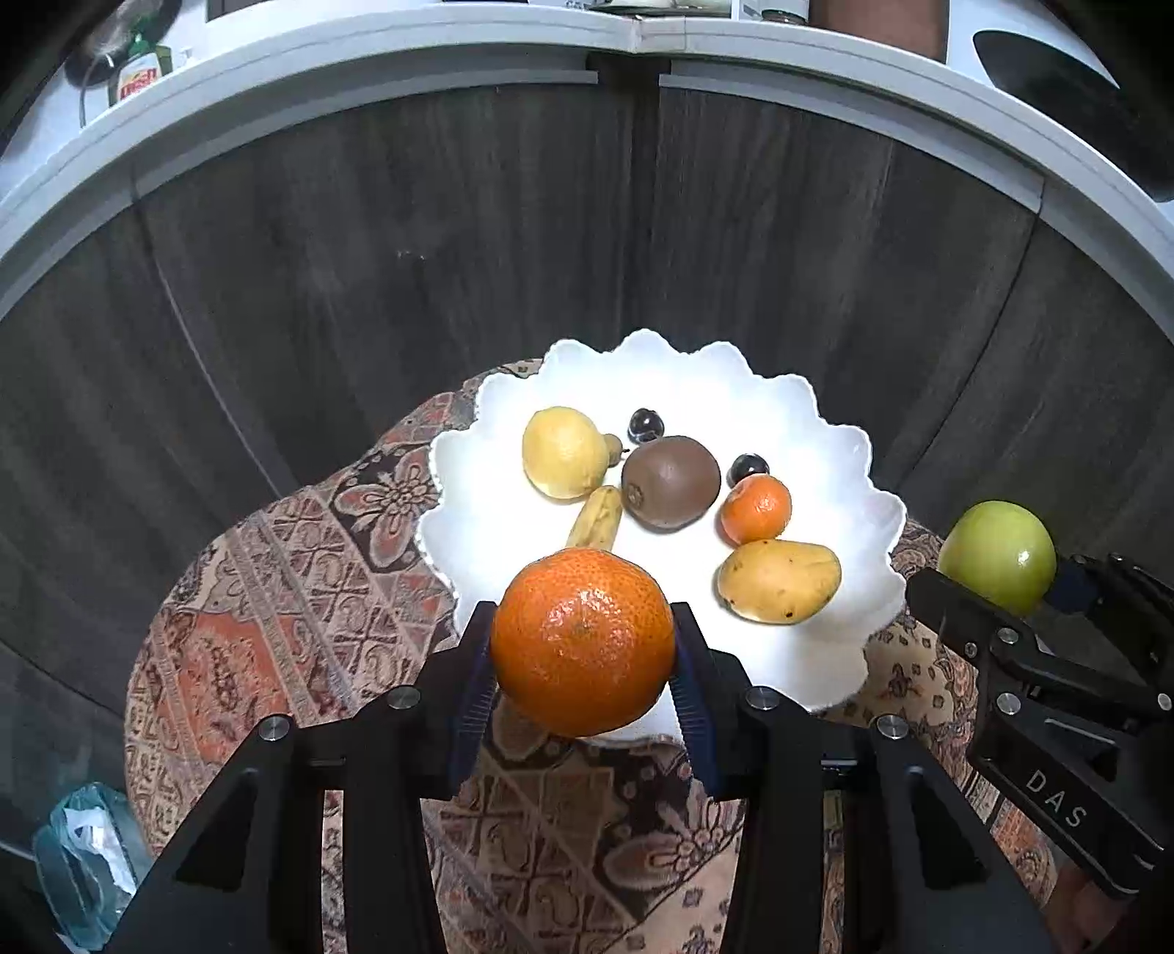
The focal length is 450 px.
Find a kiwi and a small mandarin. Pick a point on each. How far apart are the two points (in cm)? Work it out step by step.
Kiwi: pixel (670, 481), depth ≈ 26.3 cm
Small mandarin: pixel (756, 507), depth ≈ 25.4 cm
Gap across the image ≈ 5.3 cm
Depth gap = 26.3 − 25.4 = 0.9 cm
Distance = √(gap across the image² + depth gap²) = √(5.3² + 0.9²) = 5.4 cm
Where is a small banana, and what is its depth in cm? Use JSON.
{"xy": [596, 517], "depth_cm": 26.3}
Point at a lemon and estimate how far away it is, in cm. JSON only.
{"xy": [563, 453], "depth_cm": 27.5}
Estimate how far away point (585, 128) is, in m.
0.327
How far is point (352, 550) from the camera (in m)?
0.283
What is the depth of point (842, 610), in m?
0.224
